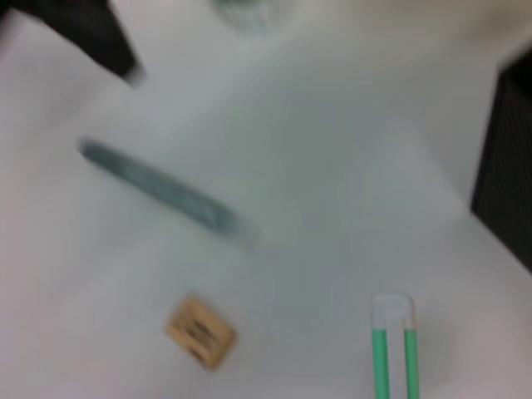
How wide is the eraser where the fingers would close on it? (in inches) A rough figure will do. Number only. -> 1
the depth at the eraser? (in inches) A rough figure will do. Number only. -> 10
